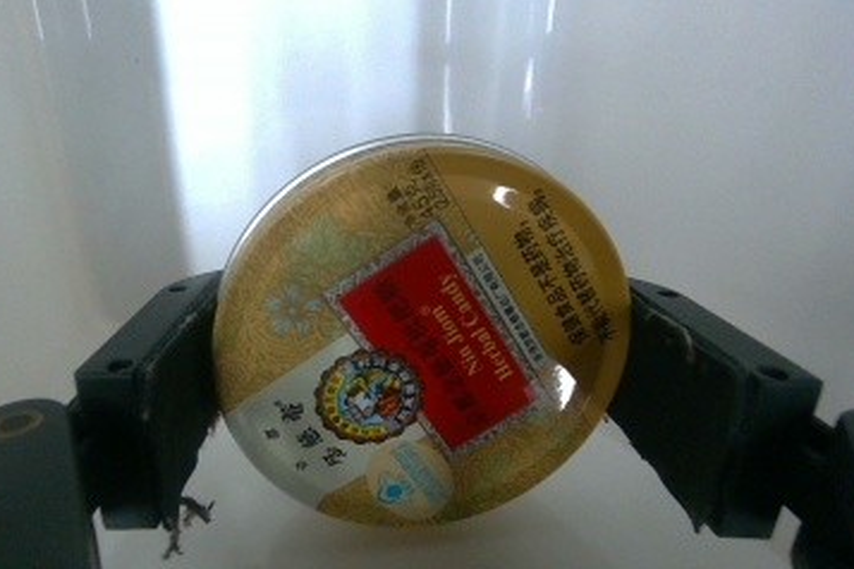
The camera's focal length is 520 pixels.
Width of the round tin please. Roughly is fine. Write numbers in words. Three inches.
Depth estimate for the round tin, please. Roughly is fine. Write numbers in words. Three inches.
